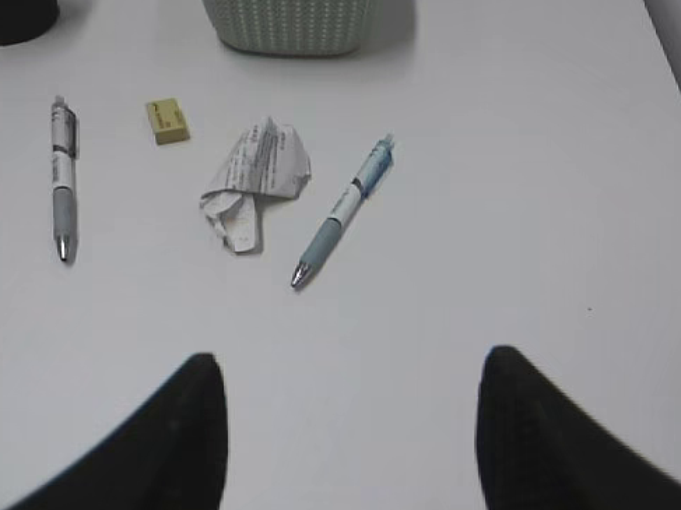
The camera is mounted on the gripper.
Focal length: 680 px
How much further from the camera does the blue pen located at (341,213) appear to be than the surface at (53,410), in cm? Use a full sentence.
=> Relative to the surface at (53,410), the blue pen located at (341,213) is further back by 7.9 centimeters.
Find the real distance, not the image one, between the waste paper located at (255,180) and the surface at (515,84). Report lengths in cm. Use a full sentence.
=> Between the waste paper located at (255,180) and the surface at (515,84), the distance is 23.4 centimeters.
